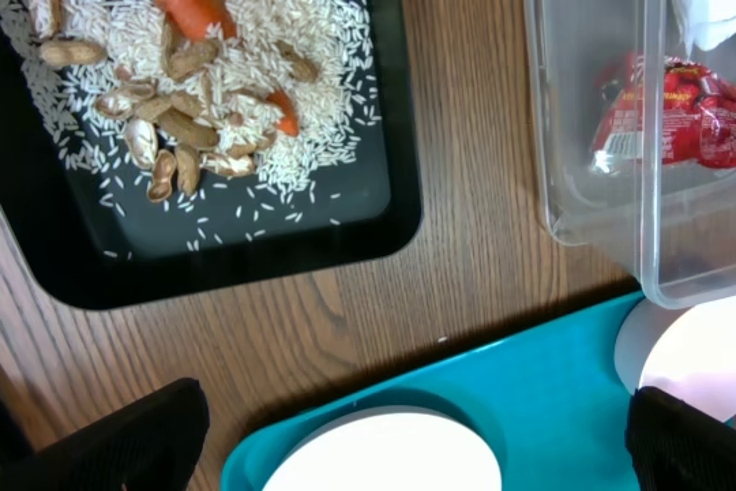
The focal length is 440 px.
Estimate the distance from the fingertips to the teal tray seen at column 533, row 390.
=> 27.9 cm.
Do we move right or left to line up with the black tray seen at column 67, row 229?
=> Left.
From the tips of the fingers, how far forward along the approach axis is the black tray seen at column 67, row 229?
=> 13.5 cm.
